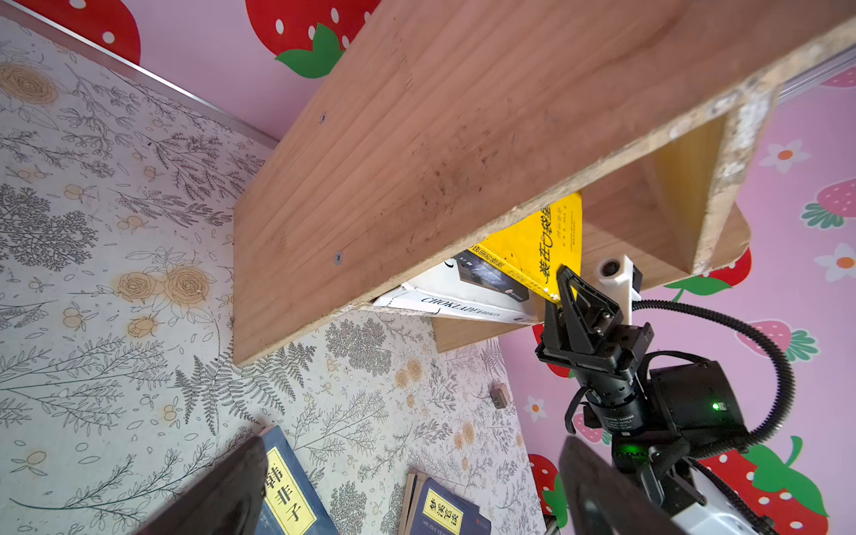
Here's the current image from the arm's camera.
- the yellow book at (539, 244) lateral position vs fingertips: right: 13.0 cm
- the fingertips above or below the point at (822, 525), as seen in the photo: above
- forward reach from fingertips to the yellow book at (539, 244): 22.5 cm
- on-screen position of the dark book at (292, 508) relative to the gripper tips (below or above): below
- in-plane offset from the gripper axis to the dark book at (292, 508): left: 12.8 cm, down: 25.5 cm
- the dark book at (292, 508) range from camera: 31.8 cm
